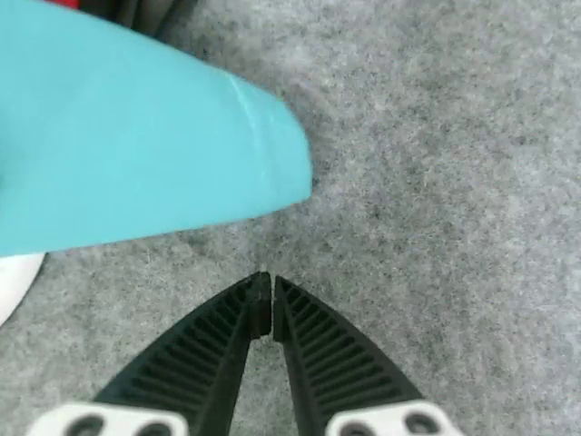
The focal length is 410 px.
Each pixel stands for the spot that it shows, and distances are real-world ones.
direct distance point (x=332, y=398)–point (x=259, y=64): 11cm
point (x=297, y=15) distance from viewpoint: 15cm
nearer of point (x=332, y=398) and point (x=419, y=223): point (x=332, y=398)
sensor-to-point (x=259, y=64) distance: 14cm
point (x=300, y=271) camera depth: 14cm
